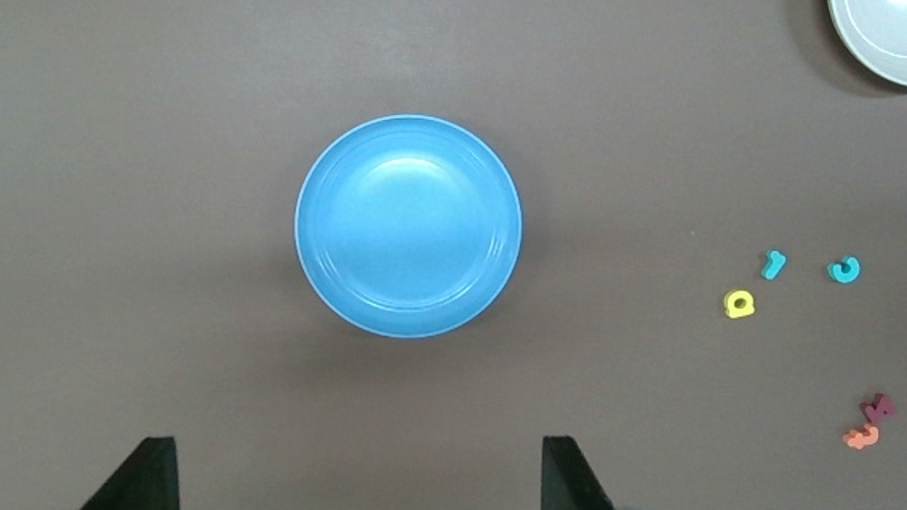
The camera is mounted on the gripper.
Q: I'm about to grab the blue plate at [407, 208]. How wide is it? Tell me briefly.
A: 19.9 centimeters
